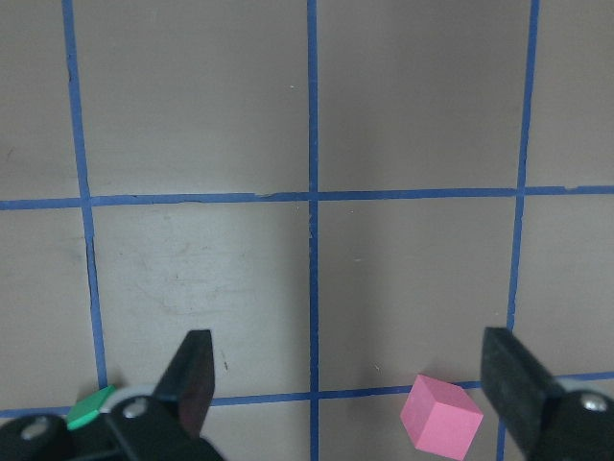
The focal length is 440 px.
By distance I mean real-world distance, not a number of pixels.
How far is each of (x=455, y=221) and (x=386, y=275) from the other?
0.325ft

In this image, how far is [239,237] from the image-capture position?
1.588 feet

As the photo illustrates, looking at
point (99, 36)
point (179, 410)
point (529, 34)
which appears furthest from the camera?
point (529, 34)

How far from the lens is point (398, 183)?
1.612ft

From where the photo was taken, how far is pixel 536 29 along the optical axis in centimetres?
48.1

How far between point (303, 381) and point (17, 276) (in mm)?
330

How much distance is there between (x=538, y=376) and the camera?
10.6 centimetres

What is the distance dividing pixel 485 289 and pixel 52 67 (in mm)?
522

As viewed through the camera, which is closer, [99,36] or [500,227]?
[99,36]

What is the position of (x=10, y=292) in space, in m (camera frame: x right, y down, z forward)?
(-0.316, 0.064, 0.468)

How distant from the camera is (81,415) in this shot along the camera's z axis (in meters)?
0.46

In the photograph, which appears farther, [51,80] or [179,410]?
[51,80]

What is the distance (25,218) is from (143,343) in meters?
0.18

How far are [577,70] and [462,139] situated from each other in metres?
0.15

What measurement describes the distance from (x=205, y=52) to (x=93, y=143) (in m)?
0.15

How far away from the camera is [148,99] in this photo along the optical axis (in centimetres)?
45.3

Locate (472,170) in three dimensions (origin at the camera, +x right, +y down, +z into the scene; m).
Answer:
(0.182, -0.069, 0.497)

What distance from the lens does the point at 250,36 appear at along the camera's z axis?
453 millimetres

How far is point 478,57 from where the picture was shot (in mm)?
479

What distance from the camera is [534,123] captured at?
496 mm

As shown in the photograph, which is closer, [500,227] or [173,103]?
[173,103]

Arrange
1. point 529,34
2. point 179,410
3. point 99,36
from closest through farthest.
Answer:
point 179,410 → point 99,36 → point 529,34

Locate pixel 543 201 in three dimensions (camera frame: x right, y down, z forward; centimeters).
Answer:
(26.9, -3.6, 51.2)
